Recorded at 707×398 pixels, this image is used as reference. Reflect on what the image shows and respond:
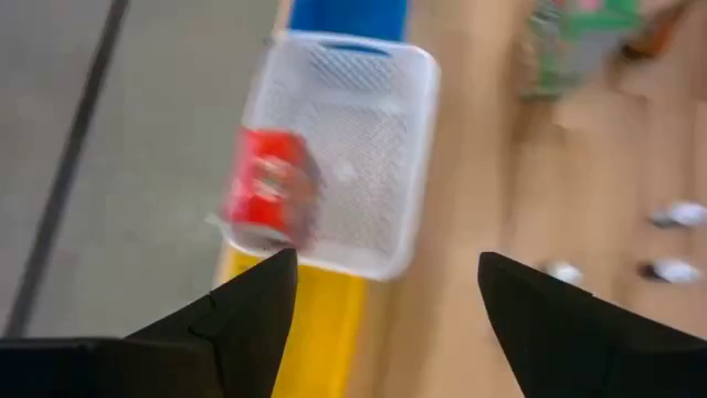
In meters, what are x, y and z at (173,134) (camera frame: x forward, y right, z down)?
(1.346, -0.691, -0.258)

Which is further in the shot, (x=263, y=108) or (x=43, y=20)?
(x=43, y=20)

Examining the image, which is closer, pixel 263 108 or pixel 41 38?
pixel 263 108

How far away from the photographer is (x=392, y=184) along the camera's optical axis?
36.4 centimetres

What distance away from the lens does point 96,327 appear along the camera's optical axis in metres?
1.24

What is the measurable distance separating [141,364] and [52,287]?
1.67 meters

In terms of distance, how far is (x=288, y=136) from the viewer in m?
0.25

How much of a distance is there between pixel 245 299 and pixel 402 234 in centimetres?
21.2

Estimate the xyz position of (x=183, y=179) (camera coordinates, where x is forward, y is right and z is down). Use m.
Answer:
(1.307, -0.633, -0.084)

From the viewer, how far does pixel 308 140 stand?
38.0 centimetres

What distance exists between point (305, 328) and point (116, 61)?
1.59 metres

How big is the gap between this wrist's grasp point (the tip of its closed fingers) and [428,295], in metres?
0.25

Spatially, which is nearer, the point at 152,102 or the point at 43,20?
the point at 152,102

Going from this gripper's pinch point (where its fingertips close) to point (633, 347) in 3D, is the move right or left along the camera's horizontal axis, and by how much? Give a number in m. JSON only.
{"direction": "right", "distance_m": 0.033}

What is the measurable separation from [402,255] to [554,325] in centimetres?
19.9

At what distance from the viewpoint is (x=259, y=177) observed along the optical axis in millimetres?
245

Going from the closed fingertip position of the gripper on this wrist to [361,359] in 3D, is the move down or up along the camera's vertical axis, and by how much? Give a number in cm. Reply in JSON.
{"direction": "down", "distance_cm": 13.0}

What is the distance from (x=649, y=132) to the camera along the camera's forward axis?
35.3cm

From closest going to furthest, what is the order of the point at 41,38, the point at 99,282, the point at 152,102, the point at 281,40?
the point at 281,40 → the point at 99,282 → the point at 152,102 → the point at 41,38

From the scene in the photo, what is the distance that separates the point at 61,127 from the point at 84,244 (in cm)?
49.5

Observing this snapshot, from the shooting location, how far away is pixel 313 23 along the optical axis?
395 mm

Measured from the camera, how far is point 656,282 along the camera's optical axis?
327 millimetres

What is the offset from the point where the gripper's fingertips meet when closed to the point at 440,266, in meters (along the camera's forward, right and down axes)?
(0.238, 0.071, 0.043)

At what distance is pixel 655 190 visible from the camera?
34.2 cm

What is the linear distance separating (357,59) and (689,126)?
13.17 inches

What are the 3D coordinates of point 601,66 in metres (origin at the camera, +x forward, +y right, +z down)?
(0.370, 0.256, -0.142)

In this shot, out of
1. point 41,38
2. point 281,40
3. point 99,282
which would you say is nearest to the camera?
point 281,40
